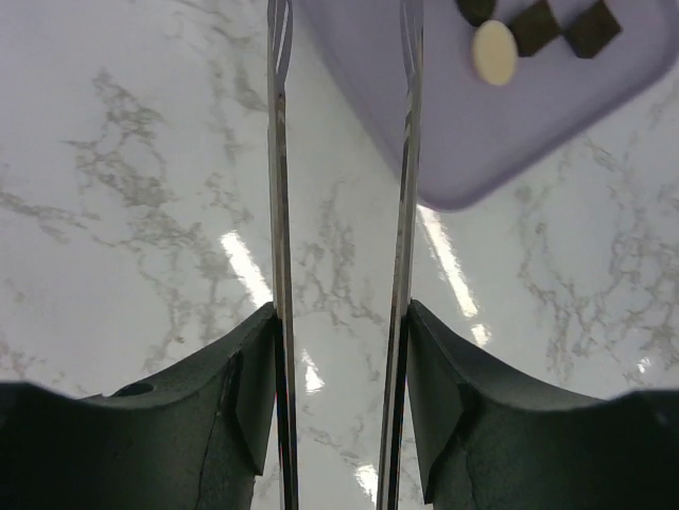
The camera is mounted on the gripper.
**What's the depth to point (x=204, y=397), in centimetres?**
6.9

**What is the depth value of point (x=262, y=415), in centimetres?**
11.2

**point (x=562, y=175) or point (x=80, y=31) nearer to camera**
point (x=80, y=31)

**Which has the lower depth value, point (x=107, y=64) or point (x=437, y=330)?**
point (x=437, y=330)

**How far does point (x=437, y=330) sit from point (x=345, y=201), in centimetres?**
20.1

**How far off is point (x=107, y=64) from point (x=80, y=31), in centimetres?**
2.4

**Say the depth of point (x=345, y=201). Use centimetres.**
30.2

